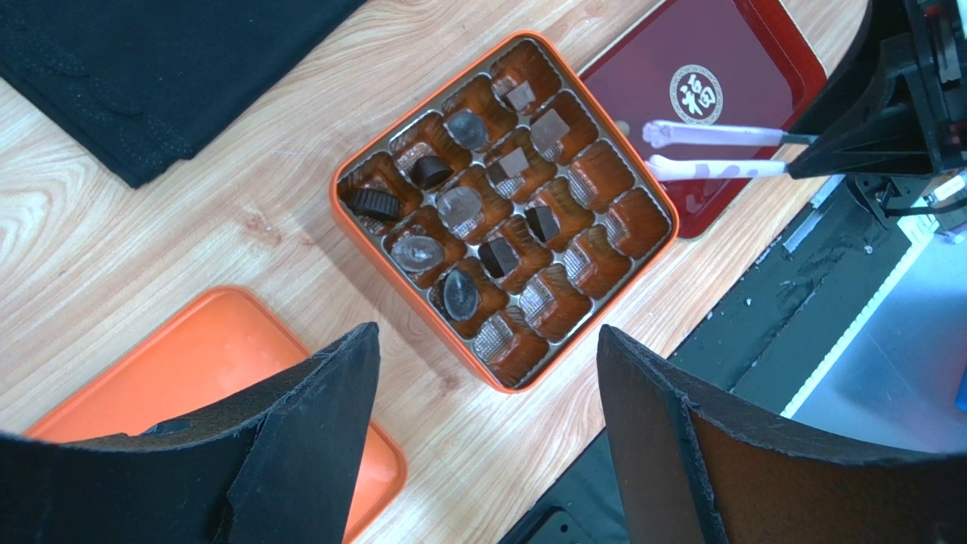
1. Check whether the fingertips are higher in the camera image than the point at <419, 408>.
yes
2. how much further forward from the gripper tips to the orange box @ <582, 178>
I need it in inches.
approx. 8.4 in
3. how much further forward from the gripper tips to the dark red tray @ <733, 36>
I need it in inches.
approx. 14.8 in
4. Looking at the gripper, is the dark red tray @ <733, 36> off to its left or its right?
right
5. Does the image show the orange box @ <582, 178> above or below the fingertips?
above
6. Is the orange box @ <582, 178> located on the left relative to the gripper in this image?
no
